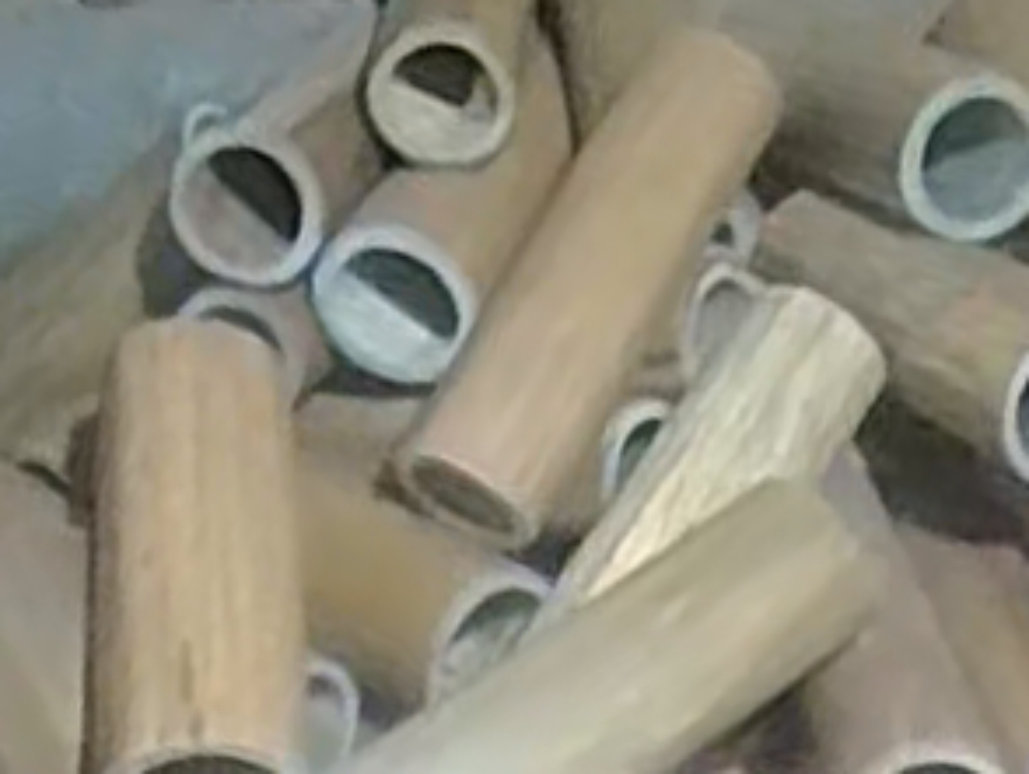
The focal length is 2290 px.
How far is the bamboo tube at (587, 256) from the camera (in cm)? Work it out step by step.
Edges: (737, 44), (456, 524)
Real size ~ 17.8 cm
Size in pixels = sqrt((737 - 456)**2 + (524 - 44)**2) = 556 px
Distance from the camera = focal length * real size / size in pixels = 2290 * 17.8 / 556 = 73.3 cm
